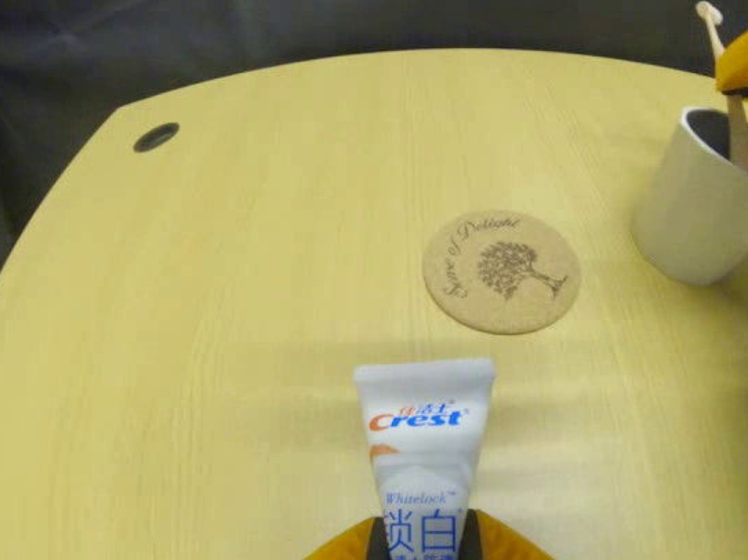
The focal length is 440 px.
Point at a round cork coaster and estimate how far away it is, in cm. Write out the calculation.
Pixel: (500, 264)
Endpoints: (424, 272), (580, 272)
Span in pixels = 580 - 424 = 156 px
True span: about 9.7 cm
Depth = focal length * true span / span in pixels = 440 * 9.7 / 156 = 27.4 cm
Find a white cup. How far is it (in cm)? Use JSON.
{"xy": [708, 208], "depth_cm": 19.9}
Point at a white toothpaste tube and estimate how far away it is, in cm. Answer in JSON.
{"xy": [427, 397], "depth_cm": 14.8}
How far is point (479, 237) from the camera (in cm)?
26.8
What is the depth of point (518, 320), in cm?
24.1
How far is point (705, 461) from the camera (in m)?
0.199
